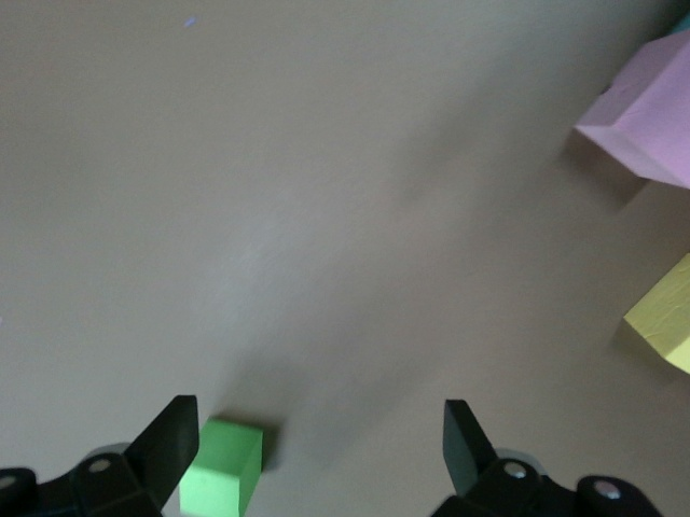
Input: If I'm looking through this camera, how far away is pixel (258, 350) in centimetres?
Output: 38.6 centimeters
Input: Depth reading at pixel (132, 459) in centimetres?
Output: 11.4 centimeters
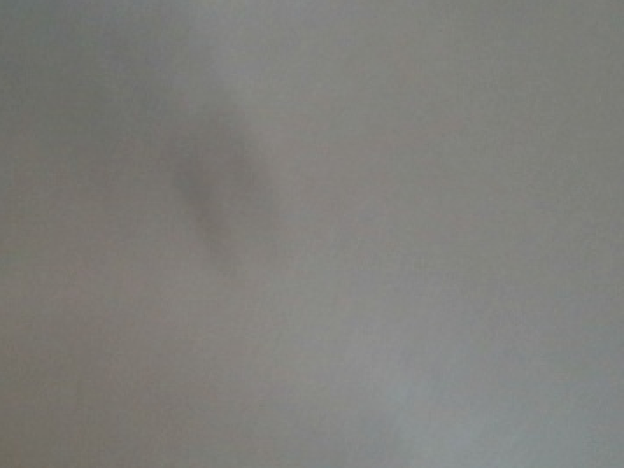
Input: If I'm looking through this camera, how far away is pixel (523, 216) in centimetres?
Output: 30.1 centimeters
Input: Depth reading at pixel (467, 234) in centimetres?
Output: 30.0 centimeters
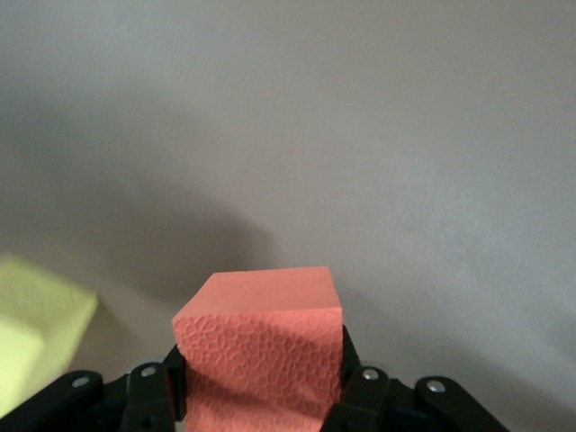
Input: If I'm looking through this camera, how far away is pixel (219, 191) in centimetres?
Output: 23.8 centimeters
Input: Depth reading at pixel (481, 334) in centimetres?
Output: 27.1 centimeters
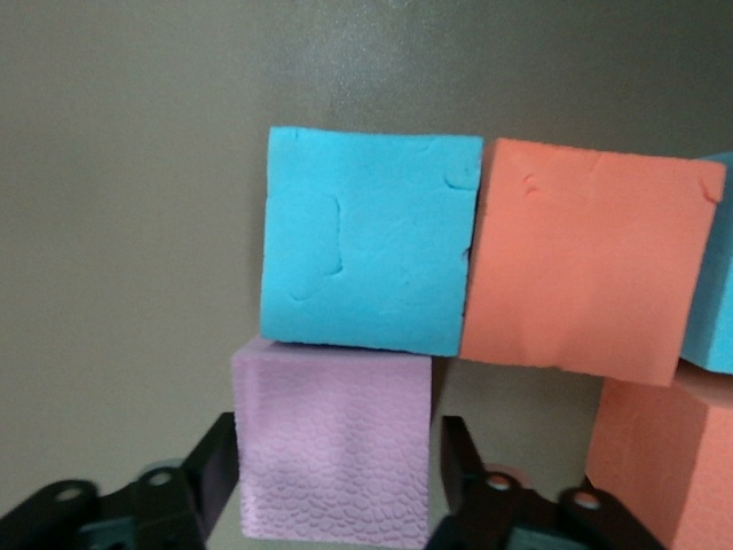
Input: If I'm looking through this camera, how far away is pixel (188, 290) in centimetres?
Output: 19.3 centimeters
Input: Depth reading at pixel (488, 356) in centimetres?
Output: 12.5 centimeters
